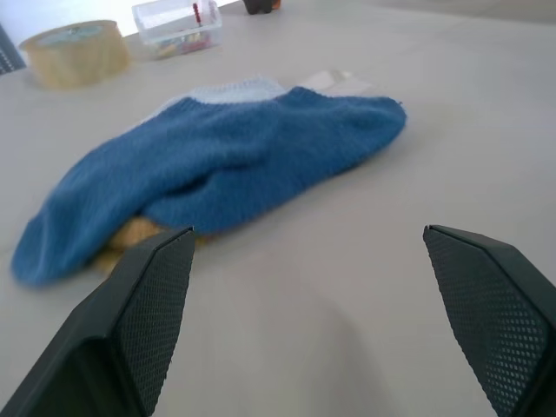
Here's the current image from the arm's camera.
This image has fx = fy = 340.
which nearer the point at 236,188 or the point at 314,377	The point at 314,377
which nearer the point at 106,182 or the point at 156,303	The point at 156,303
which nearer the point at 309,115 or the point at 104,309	The point at 104,309
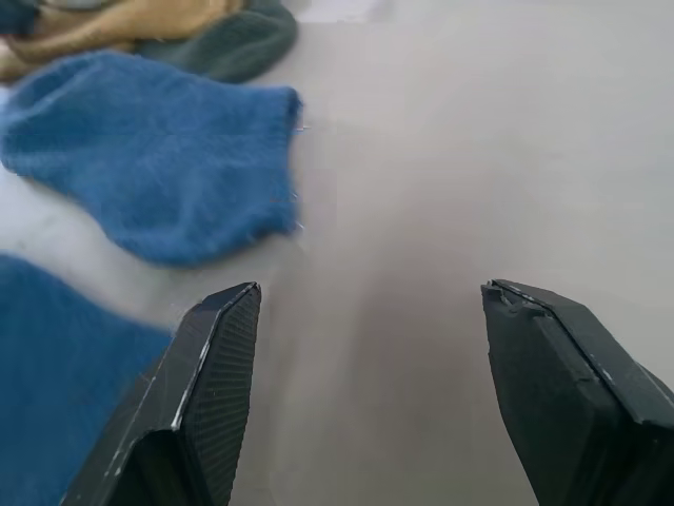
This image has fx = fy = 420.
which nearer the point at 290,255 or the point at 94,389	The point at 94,389
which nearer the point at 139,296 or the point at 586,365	The point at 586,365
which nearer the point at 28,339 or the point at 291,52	The point at 28,339
